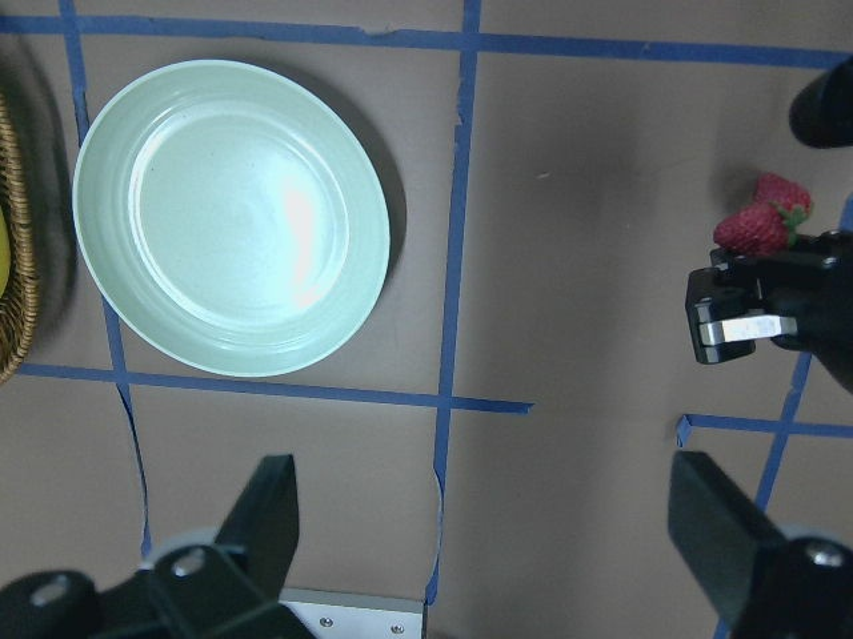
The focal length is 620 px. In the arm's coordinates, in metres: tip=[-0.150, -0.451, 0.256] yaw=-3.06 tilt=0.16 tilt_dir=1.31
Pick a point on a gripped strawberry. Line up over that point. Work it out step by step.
Gripped strawberry: at (756, 232)
Spot straight below the gripper: (483, 240)
Error right in the image ≈ 0.133 m
Error up in the image ≈ 0.023 m
Image right, in the arm's axes = (cos(yaw), sin(yaw)) = (cos(-3.06), sin(-3.06)) = (-0.997, -0.082)
Image up, in the arm's axes = (-sin(yaw), cos(yaw)) = (0.082, -0.997)
Move = error right · image right + error up · image up = 0.133 · (-0.997, -0.082) + 0.023 · (0.082, -0.997) = (-0.131, -0.034) m
Goal = tip + move = (-0.150, -0.451) + (-0.131, -0.034) = (-0.281, -0.485) m
Distance to move = √((-0.131)² + (-0.034)²) = 0.135 m
Lined up to begin with (within 0.02 m)? 0.135 ≥ 0.02, so no
